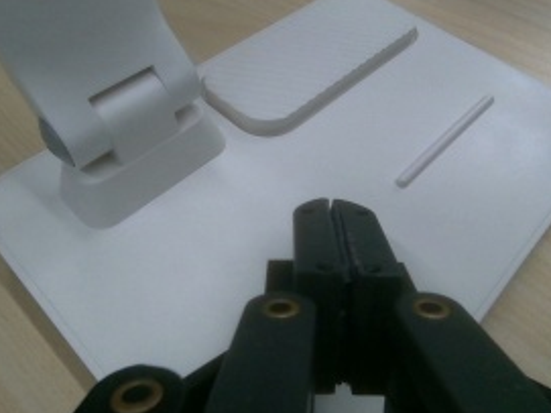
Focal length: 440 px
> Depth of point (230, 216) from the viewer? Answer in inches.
4.9 in.
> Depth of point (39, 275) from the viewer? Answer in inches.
4.4 in.
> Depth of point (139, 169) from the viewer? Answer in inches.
4.7 in.
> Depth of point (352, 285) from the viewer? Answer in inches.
3.0 in.
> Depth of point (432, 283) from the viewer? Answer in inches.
4.5 in.
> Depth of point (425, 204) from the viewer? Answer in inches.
5.0 in.
